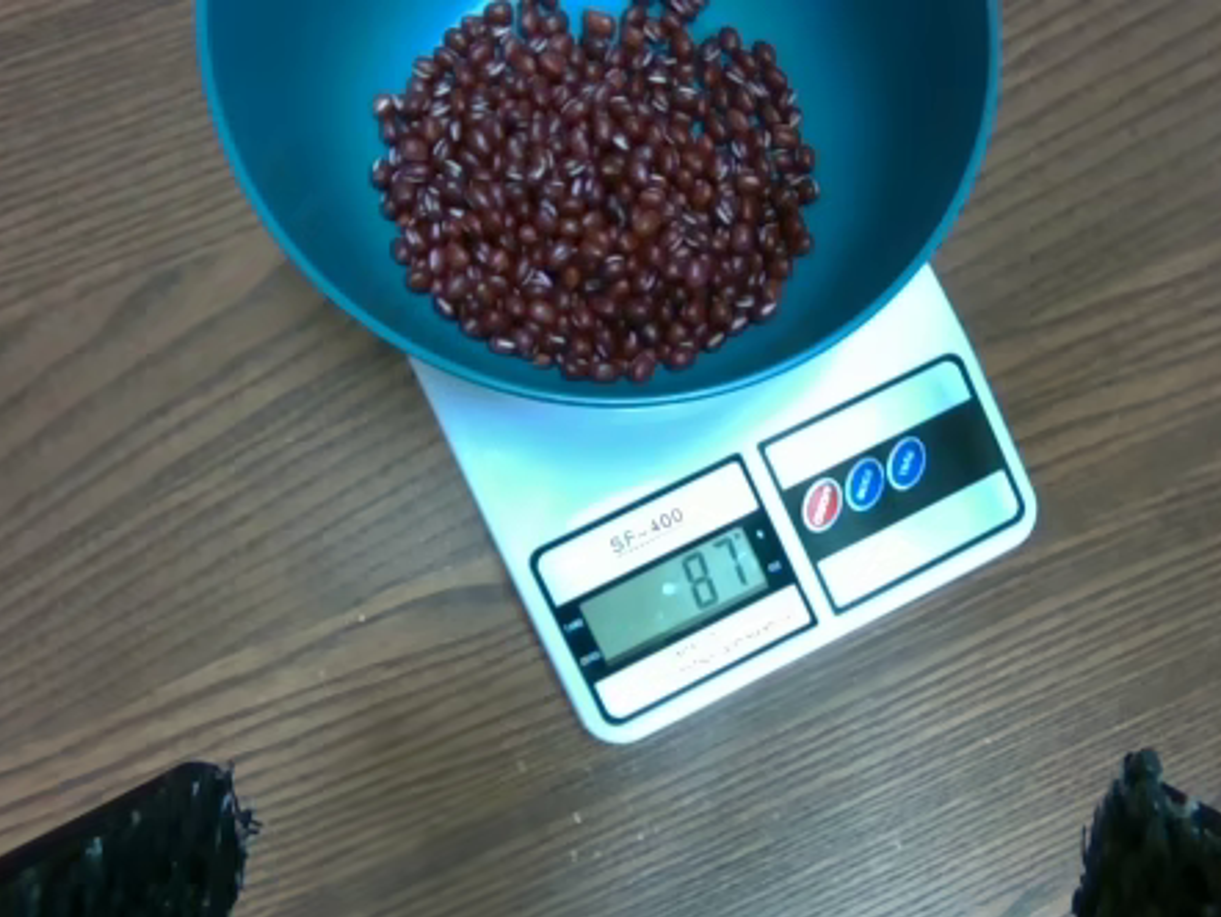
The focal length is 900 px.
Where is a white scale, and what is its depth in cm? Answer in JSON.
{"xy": [716, 526], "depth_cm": 26.0}
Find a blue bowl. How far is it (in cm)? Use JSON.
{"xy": [888, 64], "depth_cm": 23.1}
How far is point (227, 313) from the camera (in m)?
0.273
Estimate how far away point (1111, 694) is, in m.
0.285
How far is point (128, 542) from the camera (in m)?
0.264
